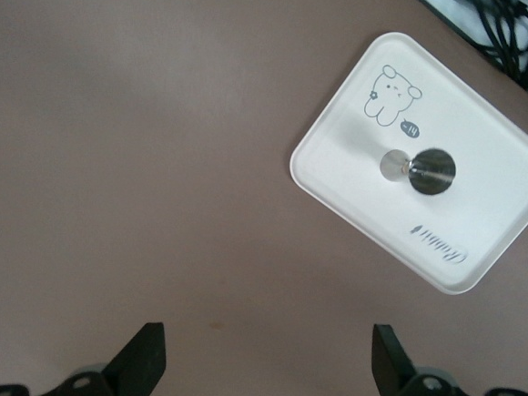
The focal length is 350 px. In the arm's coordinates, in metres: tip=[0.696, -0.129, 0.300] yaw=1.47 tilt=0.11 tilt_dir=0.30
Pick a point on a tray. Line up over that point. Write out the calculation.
Tray: at (505, 236)
Spot straight below the gripper: (272, 215)
Error right in the image ≈ 0.316 m
Error up in the image ≈ -0.038 m
Image right, in the arm's axes = (cos(yaw), sin(yaw)) = (cos(1.47), sin(1.47)) = (0.101, 0.995)
Image up, in the arm's axes = (-sin(yaw), cos(yaw)) = (-0.995, 0.101)
Move = error right * image right + error up * image up = 0.316 * (0.101, 0.995) + (-0.038) * (-0.995, 0.101) = (0.070, 0.311) m
Target = tip + move = (0.696, -0.129) + (0.070, 0.311) = (0.766, 0.182) m
Length of the move = sqrt(0.070^2 + 0.311^2) = 0.319 m
Already lined up (within 0.02 m)? 0.319 >= 0.02, so no
